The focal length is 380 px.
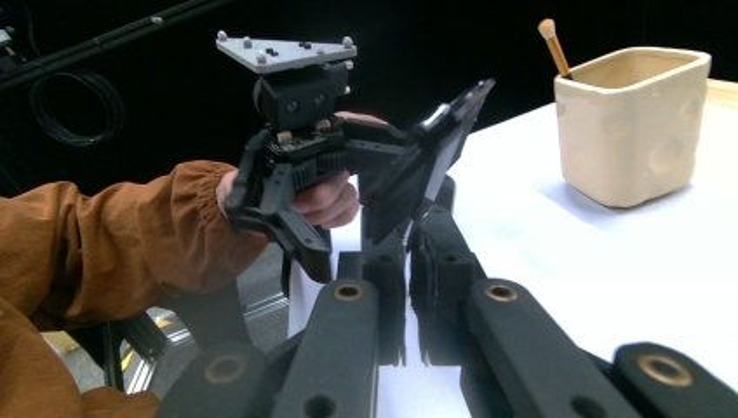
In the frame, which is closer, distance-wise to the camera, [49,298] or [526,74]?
[49,298]

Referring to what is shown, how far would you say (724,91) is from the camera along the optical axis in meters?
0.474

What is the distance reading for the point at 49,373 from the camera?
12.76 inches

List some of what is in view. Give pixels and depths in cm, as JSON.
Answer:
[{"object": "wooden stick", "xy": [552, 46], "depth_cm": 31.6}]

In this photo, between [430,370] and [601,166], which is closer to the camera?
[430,370]

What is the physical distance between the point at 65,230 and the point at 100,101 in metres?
0.852

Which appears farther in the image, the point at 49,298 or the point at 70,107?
the point at 70,107

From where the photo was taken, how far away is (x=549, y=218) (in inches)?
13.65

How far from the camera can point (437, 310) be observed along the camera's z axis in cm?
7.8

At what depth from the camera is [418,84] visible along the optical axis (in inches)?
36.69

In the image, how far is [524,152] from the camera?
0.465m

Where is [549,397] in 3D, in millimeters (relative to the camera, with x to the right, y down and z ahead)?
(23, 24, 47)

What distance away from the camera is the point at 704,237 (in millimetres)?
273

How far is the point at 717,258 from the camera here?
25.5cm

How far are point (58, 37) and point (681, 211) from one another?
134.9 cm

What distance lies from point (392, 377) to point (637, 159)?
0.823 ft

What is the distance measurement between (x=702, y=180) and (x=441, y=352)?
0.368 m

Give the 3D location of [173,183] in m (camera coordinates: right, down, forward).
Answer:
(-0.181, -0.023, 0.349)
